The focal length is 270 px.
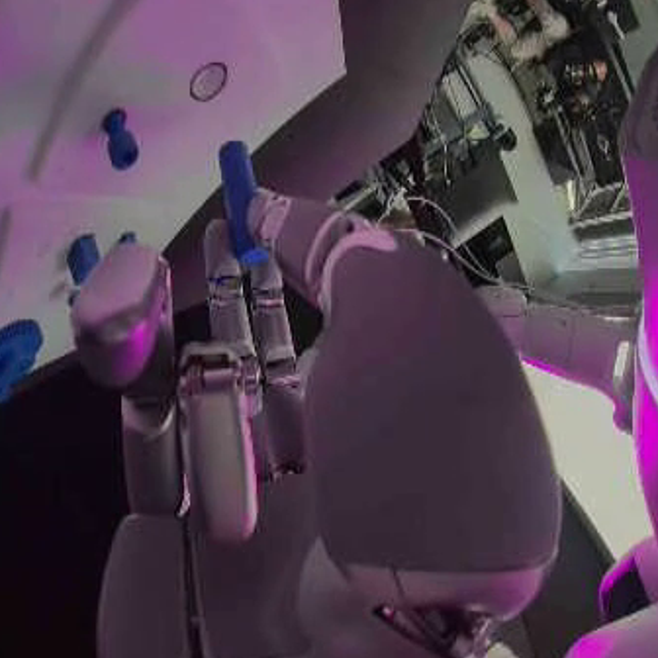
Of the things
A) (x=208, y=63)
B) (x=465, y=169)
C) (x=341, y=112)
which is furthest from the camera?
(x=465, y=169)

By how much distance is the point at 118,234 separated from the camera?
149 mm

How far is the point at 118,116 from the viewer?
0.258ft

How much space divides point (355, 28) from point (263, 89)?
0.079 m

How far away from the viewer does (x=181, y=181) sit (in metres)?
0.165

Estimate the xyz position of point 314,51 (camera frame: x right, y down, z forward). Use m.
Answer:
(-0.009, -0.152, 0.141)

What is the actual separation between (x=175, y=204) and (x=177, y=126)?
0.263 ft

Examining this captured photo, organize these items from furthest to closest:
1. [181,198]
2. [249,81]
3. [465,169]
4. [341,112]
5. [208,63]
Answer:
[465,169] > [341,112] > [181,198] > [249,81] > [208,63]

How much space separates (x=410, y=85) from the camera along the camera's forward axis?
0.284 metres

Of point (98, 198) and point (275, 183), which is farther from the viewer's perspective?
point (275, 183)

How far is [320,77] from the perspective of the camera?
170 millimetres

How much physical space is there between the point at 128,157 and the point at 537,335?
503mm

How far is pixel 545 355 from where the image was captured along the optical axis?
1.103 ft

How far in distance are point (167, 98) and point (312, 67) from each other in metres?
0.109

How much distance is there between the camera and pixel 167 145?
0.405ft

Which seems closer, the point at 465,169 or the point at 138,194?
the point at 138,194

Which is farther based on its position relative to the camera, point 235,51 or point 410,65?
point 410,65

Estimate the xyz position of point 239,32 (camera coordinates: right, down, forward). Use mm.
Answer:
(-44, -118, 93)

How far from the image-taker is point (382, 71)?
0.219 m

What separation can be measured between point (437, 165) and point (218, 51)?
4.845 ft

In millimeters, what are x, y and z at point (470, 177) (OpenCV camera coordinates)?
(782, -659, 1224)

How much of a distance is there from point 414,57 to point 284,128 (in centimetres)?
16.5

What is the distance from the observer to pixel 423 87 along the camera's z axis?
31.2 centimetres
